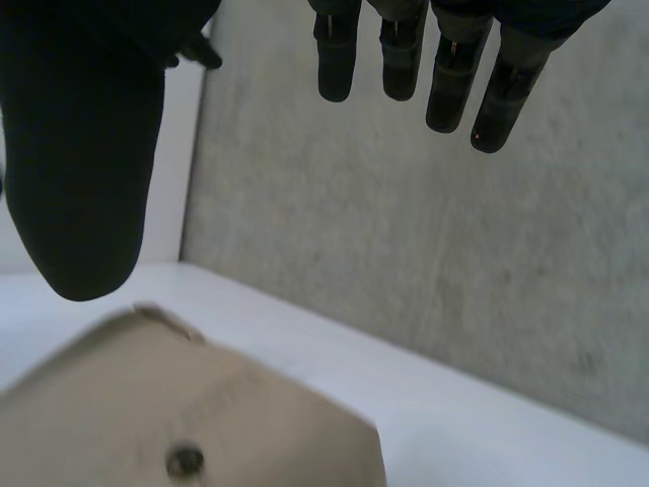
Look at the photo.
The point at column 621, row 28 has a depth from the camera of four hundred fifty-eight millimetres.
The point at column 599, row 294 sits four hundred seventy-six millimetres from the camera.
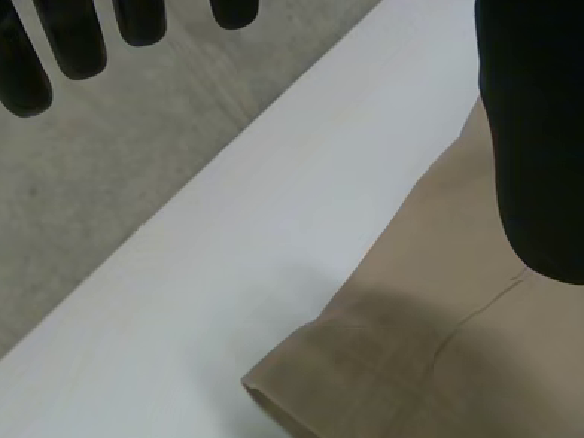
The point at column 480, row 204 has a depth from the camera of three hundred eleven millimetres.
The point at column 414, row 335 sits two hundred sixty-eight millimetres from the camera.
